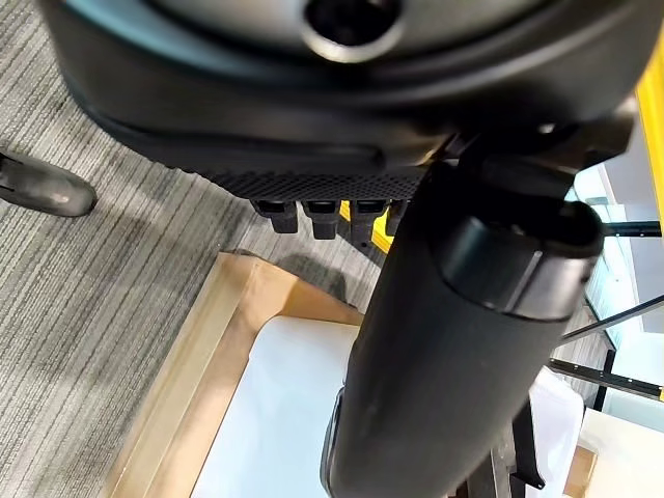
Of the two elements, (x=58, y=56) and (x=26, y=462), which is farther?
(x=26, y=462)

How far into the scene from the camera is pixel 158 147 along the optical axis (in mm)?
55

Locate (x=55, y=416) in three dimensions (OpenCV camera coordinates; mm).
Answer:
(-423, 224, 447)

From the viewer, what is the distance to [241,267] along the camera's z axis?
46.7 cm

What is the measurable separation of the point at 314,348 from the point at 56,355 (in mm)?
394

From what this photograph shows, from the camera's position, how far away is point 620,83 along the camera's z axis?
40 millimetres

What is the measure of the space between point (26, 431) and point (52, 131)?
1.366ft

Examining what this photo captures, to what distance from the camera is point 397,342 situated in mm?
61

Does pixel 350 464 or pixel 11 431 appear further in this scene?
pixel 11 431

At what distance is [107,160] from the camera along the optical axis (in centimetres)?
45.7

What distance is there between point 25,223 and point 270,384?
1.284ft

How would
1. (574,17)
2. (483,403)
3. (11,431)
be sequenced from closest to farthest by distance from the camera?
(574,17) → (483,403) → (11,431)

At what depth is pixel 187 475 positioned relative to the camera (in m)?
0.394

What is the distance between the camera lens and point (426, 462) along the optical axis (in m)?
0.071

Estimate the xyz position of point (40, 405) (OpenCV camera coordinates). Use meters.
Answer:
(-0.435, 0.204, 0.437)

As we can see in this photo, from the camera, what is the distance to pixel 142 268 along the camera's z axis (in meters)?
0.494

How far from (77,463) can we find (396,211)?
2.063 ft

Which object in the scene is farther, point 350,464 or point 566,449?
point 566,449

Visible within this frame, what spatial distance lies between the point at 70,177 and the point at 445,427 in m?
0.552

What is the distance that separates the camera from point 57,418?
1.473 feet

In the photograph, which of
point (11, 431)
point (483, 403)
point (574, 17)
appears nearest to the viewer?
point (574, 17)

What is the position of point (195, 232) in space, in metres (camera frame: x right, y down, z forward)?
(-0.259, -0.049, 0.534)

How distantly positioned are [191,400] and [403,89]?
0.470m
